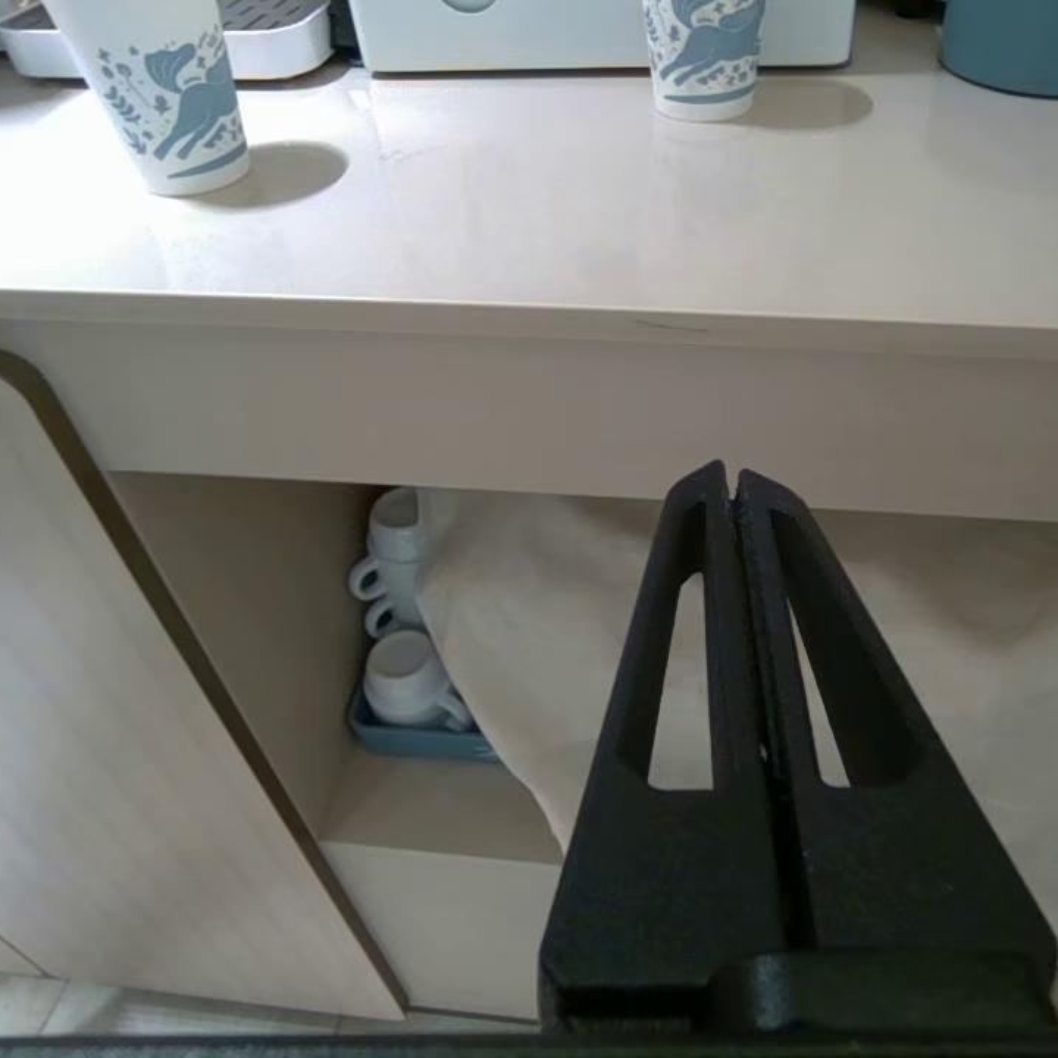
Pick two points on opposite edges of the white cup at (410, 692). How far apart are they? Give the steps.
Physical size ≈ 7.9 cm
Edge pixels: (383, 640), (428, 727)
Size in the image = √((428 − 383)² + (727 − 640)²) = 98 px
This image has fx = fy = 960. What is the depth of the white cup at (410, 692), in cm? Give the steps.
Depth = focal length × physical size / size in the image = 960 × 7.9 / 98 = 77.4 cm
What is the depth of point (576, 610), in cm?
69.7
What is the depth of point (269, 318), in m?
0.387
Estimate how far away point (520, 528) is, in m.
0.710
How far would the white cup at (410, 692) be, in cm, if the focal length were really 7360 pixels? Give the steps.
Depth = focal length × physical size / size in the image = 7360 × 7.9 / 98 = 593.3 cm
